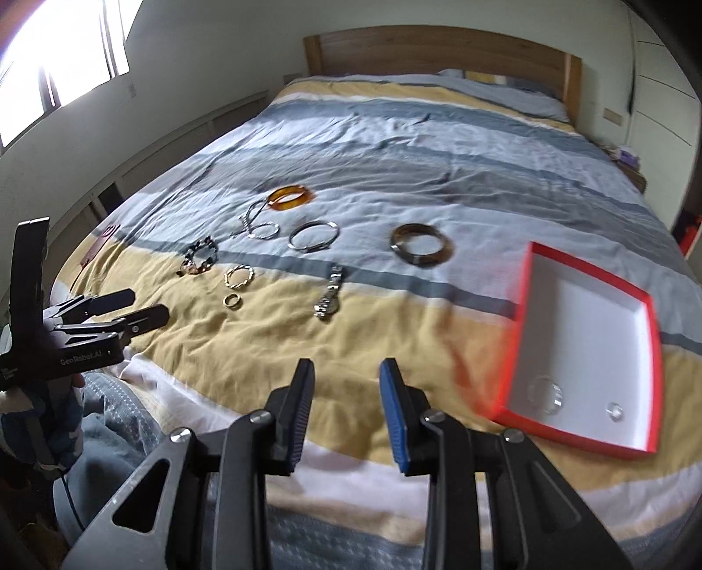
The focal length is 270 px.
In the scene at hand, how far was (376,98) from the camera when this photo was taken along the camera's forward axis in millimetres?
1032

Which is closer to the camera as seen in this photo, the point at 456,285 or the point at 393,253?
the point at 456,285

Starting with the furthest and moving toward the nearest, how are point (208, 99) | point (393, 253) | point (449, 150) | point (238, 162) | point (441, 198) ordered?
point (208, 99) → point (238, 162) → point (449, 150) → point (441, 198) → point (393, 253)

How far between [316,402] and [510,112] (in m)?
1.425

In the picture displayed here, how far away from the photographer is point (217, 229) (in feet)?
1.347

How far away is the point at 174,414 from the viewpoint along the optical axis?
19.8 centimetres

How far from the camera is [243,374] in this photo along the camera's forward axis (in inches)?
9.03

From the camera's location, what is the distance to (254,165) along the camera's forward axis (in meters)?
0.586

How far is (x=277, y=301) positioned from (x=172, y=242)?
0.291 metres

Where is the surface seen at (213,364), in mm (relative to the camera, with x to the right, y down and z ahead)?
(-134, 69, 239)

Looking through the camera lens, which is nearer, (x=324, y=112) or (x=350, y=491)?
(x=350, y=491)

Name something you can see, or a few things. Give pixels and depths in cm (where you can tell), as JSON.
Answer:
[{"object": "small ring", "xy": [614, 411]}, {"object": "clear bracelet", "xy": [546, 394]}, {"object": "blue-grey blanket", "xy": [307, 525], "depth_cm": 13.8}]

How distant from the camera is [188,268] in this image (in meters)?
0.353

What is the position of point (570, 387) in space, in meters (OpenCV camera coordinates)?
(0.218, 0.090, 0.183)

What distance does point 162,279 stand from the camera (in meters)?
0.349

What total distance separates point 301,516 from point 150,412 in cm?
18.7

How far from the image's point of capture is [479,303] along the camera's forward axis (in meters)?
0.261
